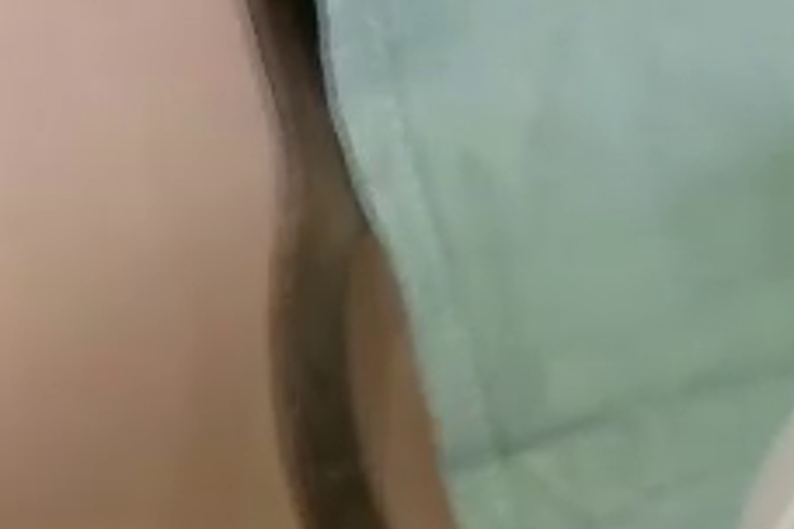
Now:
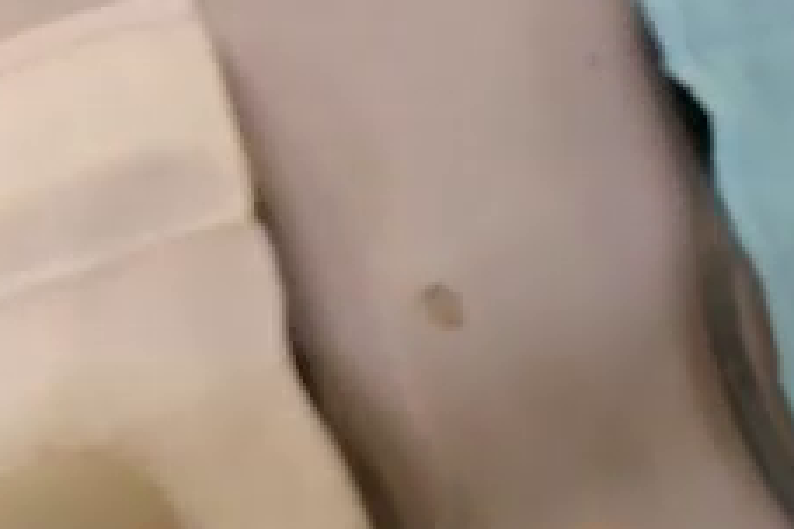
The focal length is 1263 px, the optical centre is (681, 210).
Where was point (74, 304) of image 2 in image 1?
out of view
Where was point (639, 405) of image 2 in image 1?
[229, 466]
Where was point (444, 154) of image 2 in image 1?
out of view
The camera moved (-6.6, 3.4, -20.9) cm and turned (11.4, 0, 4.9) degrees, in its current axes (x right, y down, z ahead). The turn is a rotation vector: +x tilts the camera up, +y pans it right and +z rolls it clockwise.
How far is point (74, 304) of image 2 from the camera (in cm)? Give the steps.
Same point in image 1: out of view, so can't triangulate
Depth by eye ~ 39.8 cm
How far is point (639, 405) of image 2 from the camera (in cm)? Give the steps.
Same point in image 1: (229, 466)
Lens distortion: too large to triangulate
Depth by eye ~ 42.1 cm
